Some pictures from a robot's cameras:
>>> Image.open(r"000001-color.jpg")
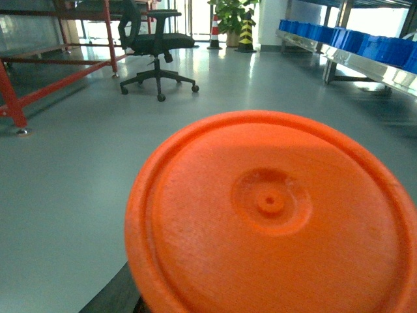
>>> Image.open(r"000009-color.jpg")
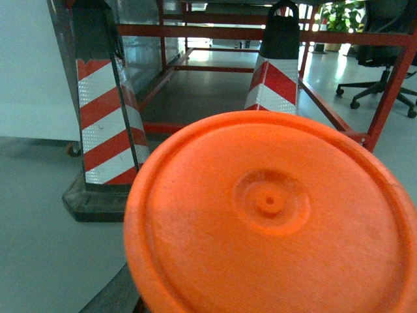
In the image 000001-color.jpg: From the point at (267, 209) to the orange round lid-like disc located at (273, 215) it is 0.002 m.
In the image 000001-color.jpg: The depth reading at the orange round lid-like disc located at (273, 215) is 0.071 m.
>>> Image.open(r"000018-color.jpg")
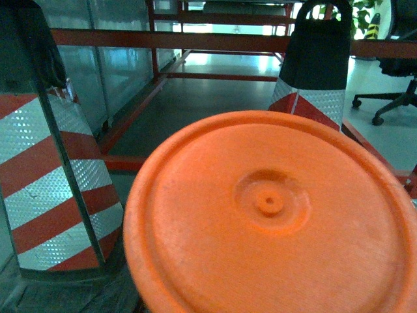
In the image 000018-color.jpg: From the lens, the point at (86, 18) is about 1.127 m away.
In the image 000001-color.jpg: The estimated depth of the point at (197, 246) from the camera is 0.068 m.
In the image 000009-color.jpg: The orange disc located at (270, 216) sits 0.076 m from the camera.
